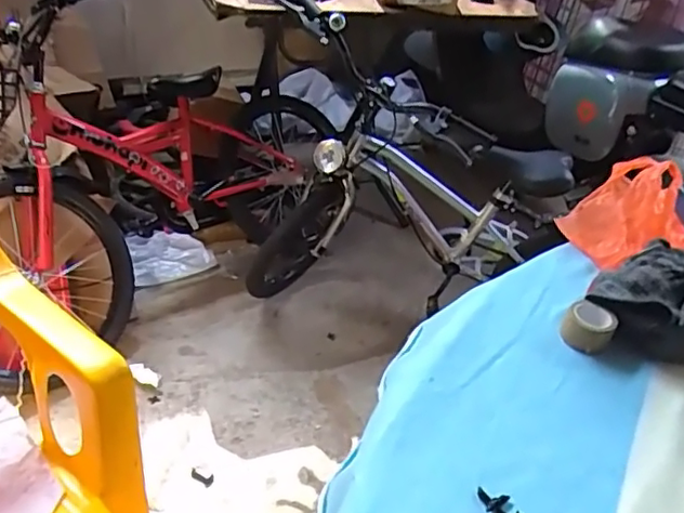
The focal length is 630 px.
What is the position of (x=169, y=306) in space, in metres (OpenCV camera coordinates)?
(-0.497, 0.145, 1.790)

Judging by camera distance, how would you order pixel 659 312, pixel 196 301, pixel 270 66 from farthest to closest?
pixel 270 66 → pixel 196 301 → pixel 659 312

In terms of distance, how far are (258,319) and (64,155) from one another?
68.3 cm

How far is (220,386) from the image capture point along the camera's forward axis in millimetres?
1565

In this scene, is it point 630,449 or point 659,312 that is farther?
point 659,312

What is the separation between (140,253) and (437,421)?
1699mm

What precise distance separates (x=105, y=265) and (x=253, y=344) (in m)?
0.44

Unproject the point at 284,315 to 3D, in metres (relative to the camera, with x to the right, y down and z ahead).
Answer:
(-0.169, 0.172, 1.828)

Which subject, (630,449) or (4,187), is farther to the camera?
(4,187)

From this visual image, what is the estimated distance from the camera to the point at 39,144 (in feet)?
4.92

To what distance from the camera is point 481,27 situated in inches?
87.24

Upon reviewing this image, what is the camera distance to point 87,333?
793 mm

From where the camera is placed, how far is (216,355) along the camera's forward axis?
5.410 feet

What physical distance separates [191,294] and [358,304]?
0.50 meters

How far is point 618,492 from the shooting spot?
0.41m

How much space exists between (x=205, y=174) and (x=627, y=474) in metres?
2.06

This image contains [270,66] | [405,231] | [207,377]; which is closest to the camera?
[207,377]

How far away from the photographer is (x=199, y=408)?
4.871ft

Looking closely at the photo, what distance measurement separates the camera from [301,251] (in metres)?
1.84

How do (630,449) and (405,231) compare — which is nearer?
(630,449)

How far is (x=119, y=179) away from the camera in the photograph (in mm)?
2103

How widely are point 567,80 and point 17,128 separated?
164.9 cm

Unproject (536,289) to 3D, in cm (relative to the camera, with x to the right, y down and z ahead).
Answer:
(17.5, 3.0, 57.7)
